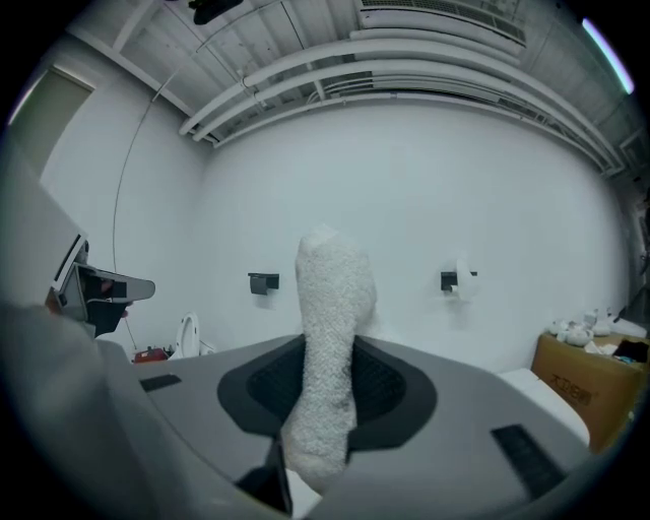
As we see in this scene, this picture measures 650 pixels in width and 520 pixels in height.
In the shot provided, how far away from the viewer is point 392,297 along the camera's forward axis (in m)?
0.77

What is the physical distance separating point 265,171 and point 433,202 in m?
1.24

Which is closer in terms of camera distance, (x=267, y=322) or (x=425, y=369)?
(x=425, y=369)

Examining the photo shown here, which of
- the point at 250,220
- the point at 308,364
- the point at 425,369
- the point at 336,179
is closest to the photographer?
the point at 425,369

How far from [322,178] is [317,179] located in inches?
1.41

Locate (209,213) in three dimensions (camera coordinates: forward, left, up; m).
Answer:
(1.235, 1.140, 0.456)

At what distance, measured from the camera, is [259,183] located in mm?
1097

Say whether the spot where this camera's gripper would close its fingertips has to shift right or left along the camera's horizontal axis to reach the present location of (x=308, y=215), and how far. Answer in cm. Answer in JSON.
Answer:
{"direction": "left", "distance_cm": 11.6}

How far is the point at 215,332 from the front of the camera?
107.6 centimetres

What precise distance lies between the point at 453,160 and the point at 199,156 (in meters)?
2.45

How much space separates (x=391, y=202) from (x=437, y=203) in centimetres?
27.6

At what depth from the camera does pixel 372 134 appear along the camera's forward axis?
2.930 ft

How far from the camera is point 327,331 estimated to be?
0.09 m

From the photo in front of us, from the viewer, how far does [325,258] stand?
0.348 feet

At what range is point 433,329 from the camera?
69.3 cm

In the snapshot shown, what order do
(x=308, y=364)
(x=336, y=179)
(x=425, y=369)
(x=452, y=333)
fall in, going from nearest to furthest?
1. (x=425, y=369)
2. (x=308, y=364)
3. (x=452, y=333)
4. (x=336, y=179)

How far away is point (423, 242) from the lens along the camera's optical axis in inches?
29.89

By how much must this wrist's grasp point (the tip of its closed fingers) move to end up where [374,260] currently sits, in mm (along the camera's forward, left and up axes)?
(713, -263, 55)

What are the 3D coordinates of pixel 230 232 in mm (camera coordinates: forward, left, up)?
(1125, 801, 237)

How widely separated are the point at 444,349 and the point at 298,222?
1.16m

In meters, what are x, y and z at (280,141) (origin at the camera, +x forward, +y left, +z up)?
(1.101, 0.405, 1.033)

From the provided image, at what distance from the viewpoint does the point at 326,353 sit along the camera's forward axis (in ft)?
0.29

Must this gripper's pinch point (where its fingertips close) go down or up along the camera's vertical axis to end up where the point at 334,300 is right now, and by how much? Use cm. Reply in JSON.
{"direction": "up", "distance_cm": 2.7}

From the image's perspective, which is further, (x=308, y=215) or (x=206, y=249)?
(x=206, y=249)

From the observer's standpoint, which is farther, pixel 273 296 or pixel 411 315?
pixel 273 296

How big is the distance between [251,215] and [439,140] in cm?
148.4

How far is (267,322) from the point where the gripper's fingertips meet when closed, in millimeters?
1000
